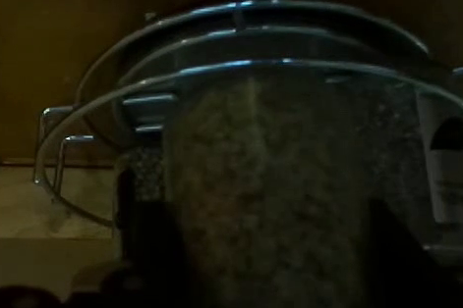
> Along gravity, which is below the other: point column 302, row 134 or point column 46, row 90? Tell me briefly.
It's point column 46, row 90.
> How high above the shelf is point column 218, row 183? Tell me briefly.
It's 10.7 cm up.
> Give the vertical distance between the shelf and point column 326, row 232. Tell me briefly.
It's 11.9 cm up.
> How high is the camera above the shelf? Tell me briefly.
The camera is at 16.8 cm.
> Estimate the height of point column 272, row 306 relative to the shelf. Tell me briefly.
It's 13.4 cm up.
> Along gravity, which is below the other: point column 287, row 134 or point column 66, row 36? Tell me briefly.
It's point column 66, row 36.
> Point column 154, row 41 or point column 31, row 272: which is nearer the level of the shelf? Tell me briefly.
Point column 154, row 41 is lower.
